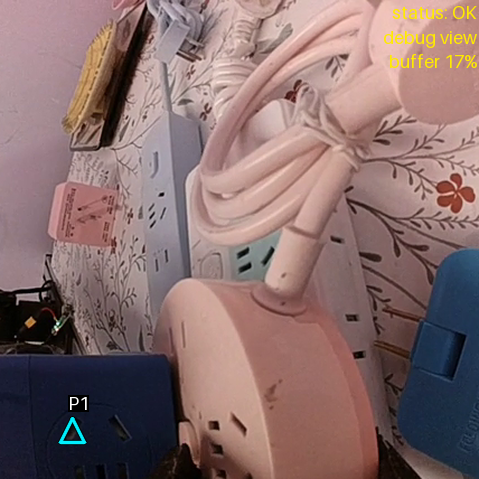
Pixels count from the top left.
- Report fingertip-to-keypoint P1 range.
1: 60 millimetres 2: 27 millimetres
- 1
